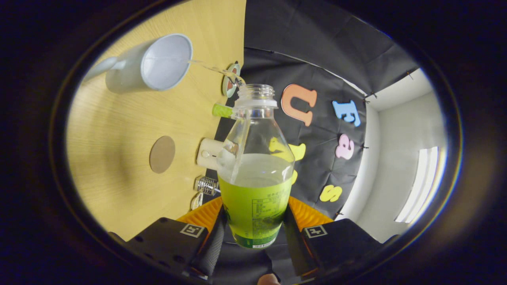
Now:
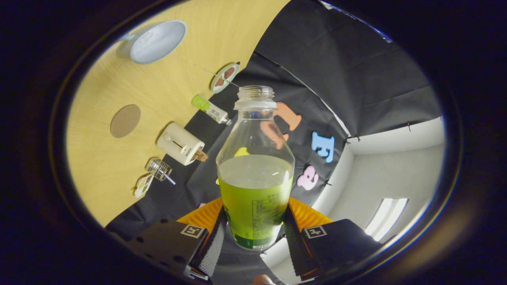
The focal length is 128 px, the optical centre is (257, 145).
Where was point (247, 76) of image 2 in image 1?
[251, 71]
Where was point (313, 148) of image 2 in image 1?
[339, 116]
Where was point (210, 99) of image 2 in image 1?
[227, 104]
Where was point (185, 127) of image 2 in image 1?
[215, 138]
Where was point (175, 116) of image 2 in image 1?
[204, 131]
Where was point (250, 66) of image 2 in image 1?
[248, 61]
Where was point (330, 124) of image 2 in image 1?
[344, 89]
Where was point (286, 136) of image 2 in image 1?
[309, 113]
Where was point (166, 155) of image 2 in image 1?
[208, 170]
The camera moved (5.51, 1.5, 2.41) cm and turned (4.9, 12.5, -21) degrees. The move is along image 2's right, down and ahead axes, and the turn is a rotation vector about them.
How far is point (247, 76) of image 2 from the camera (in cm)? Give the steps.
In image 1: (251, 71)
Lens distortion: too large to triangulate
Depth by eye ≈ 78.3 cm
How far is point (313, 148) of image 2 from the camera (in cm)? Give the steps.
In image 1: (339, 116)
Lens distortion: too large to triangulate
Depth by eye ≈ 103.7 cm
